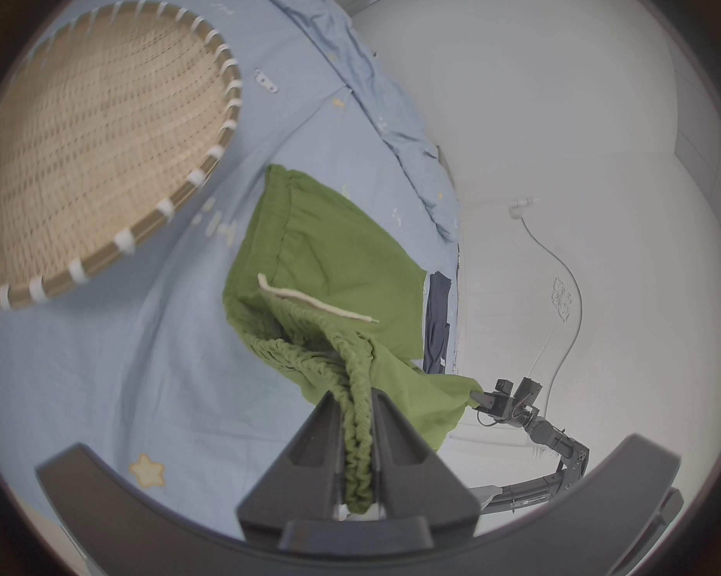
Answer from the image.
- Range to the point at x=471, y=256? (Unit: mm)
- 1132 millimeters from the camera.
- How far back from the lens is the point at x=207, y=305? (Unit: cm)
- About 15.3 centimeters.
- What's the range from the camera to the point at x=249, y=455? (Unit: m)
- Maybe 0.159 meters.
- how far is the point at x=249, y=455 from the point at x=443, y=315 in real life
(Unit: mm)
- Estimated: 729 millimeters.
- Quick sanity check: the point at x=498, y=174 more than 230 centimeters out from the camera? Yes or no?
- no
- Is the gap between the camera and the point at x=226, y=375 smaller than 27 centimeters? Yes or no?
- yes
